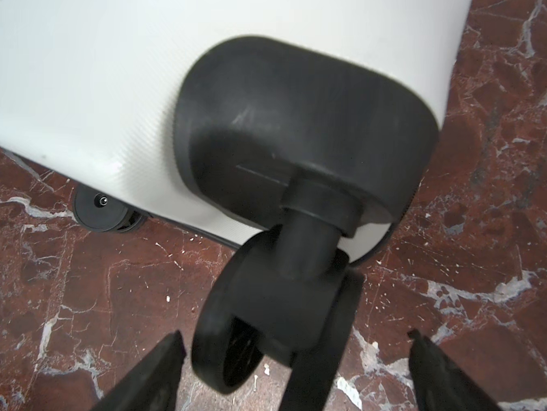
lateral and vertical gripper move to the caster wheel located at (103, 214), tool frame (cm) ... left by 17.8, down by 5.0
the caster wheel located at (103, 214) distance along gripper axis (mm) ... 166
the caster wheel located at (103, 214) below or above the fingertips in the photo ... above
